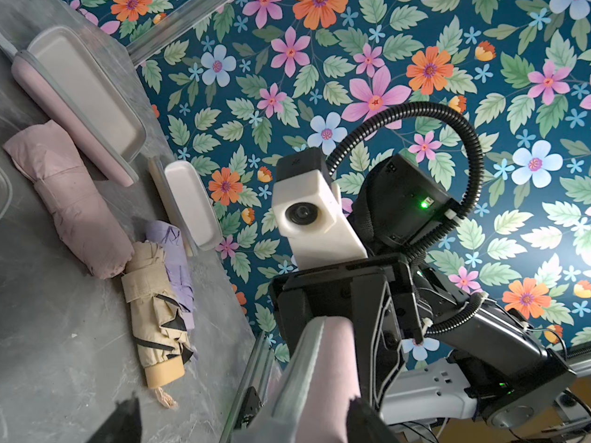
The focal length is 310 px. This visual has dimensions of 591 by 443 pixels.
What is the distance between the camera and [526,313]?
77.4 cm

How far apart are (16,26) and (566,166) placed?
3.241 ft

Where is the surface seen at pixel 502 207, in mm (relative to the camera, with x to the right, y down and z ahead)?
(438, -26, 755)

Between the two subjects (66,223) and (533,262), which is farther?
(533,262)

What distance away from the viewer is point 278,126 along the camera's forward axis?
763 mm

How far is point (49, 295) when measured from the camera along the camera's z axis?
0.865 ft

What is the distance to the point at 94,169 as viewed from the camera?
404mm

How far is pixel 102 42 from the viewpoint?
590mm

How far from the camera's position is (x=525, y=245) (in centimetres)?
76.0

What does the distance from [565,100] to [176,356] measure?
85.2 cm

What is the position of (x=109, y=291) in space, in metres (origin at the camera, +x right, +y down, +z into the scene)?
(-0.222, 0.078, 0.341)

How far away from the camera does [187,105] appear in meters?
0.769

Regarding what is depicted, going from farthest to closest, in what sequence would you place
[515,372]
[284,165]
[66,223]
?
[515,372]
[66,223]
[284,165]

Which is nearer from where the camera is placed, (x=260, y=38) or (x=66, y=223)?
(x=66, y=223)

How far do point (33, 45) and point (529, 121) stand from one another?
2.875ft

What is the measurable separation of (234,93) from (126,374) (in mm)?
633

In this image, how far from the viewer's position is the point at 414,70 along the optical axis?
734 mm

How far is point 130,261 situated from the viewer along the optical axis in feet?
1.144

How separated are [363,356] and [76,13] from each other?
70.3 centimetres

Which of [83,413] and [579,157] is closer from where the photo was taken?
[83,413]

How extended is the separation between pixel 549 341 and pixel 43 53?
3.497ft

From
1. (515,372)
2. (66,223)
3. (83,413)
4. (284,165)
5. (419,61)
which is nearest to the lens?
(284,165)

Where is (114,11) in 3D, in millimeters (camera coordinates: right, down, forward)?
(-367, -398, 604)
